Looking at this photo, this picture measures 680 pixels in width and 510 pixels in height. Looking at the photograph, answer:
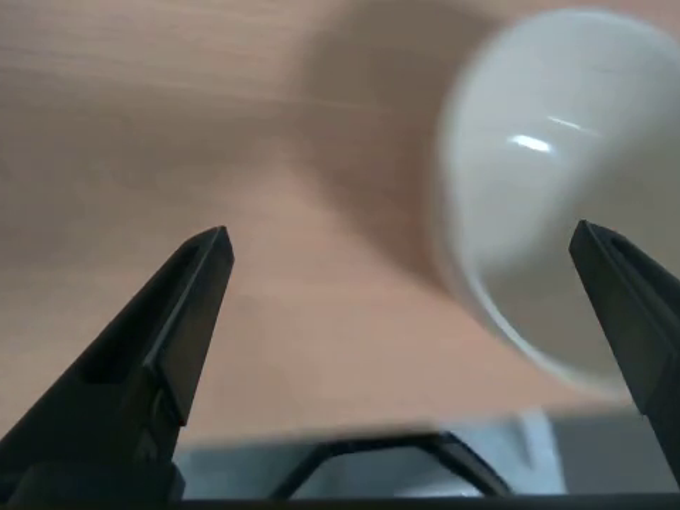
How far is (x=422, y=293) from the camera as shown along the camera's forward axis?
0.773 ft

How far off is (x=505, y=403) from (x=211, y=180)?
0.19 metres

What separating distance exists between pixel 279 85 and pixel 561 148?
15.0 centimetres

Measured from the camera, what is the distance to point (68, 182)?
0.21 m

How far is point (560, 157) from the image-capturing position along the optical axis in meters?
0.24

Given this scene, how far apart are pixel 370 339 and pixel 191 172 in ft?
0.38

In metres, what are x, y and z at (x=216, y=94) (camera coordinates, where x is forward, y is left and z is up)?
(0.222, 0.058, 0.075)

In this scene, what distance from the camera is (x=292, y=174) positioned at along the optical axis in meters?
0.23

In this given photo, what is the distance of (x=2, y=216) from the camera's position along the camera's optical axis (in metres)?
0.20

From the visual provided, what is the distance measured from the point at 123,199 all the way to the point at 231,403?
10.2 cm

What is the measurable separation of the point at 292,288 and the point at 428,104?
0.394ft

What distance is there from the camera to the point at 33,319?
19.9 cm

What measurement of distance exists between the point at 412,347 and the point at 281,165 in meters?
0.11

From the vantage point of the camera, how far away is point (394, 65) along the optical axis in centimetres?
24.3

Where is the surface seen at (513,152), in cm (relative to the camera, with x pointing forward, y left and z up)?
(24.3, -9.3, 5.5)

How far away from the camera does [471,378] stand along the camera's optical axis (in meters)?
0.24

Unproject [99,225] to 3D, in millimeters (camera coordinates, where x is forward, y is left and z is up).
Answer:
(208, 104, 12)

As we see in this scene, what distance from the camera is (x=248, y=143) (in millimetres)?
223
